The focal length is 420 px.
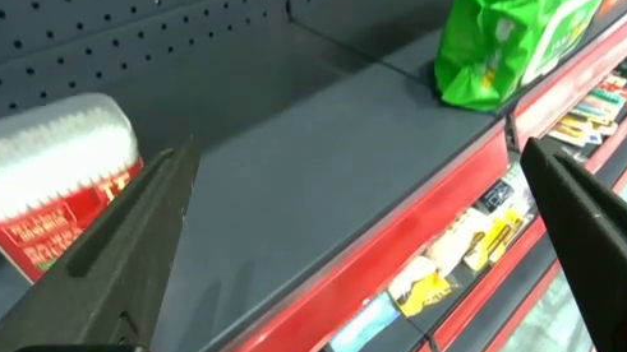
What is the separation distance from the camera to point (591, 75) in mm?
438

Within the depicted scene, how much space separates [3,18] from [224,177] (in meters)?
0.24

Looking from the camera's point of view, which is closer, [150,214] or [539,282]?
[150,214]

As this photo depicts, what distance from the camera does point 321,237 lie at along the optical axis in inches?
10.96

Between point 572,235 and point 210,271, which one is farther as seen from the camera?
point 210,271

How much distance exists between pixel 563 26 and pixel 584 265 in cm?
30.9

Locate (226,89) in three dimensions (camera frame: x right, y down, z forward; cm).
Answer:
(-8.7, -8.6, 41.9)

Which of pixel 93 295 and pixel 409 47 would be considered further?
pixel 409 47

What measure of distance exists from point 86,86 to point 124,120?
214 millimetres

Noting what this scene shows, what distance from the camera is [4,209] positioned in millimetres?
220

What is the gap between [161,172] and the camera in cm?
11.0

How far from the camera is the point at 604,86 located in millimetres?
1051

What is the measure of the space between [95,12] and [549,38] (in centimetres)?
40.3

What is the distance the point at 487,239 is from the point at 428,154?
45.1 cm

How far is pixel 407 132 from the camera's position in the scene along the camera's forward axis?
35.1 cm

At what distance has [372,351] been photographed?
632 millimetres

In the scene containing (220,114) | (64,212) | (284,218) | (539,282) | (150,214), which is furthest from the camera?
(539,282)

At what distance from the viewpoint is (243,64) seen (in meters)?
0.45

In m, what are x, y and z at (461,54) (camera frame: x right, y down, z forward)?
(0.124, -0.102, 0.345)

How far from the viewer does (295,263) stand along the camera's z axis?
0.870 ft

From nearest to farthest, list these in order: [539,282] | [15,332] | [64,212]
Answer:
1. [15,332]
2. [64,212]
3. [539,282]

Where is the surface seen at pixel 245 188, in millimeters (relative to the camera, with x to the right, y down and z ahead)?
(-51, 9, 318)

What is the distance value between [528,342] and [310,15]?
3.468 ft
